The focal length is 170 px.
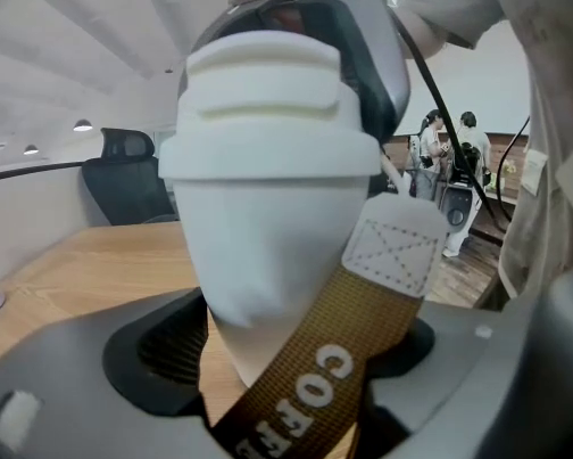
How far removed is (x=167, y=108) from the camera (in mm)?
3051

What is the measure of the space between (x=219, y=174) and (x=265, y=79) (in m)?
0.036

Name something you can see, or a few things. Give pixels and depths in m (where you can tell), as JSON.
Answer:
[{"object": "brown woven strap", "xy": [316, 385]}, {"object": "white bottle", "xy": [258, 250], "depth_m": 0.061}]

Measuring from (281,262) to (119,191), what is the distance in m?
0.931

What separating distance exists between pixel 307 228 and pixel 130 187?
38.43 inches

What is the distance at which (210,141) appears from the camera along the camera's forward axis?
0.046 meters

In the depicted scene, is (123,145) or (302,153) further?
(123,145)

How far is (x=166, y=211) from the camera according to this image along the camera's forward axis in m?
0.866

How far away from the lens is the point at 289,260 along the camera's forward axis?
6.3 centimetres

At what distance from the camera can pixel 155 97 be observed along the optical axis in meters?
2.822

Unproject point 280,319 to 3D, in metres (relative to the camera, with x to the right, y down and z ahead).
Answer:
(-0.003, 0.043, 0.078)

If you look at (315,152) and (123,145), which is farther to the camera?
(123,145)

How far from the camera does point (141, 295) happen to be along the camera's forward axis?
205 millimetres

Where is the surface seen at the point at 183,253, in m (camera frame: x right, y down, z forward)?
(-0.213, 0.054, 0.325)

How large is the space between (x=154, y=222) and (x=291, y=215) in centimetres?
97.7

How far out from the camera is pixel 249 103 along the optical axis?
46mm

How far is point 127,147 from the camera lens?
597 mm
